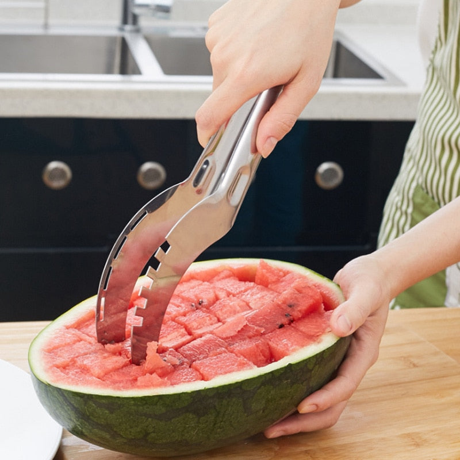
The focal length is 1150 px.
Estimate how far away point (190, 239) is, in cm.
77.9
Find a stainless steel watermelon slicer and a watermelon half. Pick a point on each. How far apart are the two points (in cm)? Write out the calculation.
Stainless steel watermelon slicer: pixel (179, 228), depth ≈ 77.5 cm
Watermelon half: pixel (194, 397), depth ≈ 77.2 cm
Difference in the image plane ≈ 11.4 cm
Depth difference = 77.5 − 77.2 = 0.3 cm
Straight-line distance = √(difference in the image plane² + depth difference²) = √(11.4² + 0.3²) = 11.4 cm
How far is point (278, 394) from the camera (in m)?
0.801
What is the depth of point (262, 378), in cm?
78.8
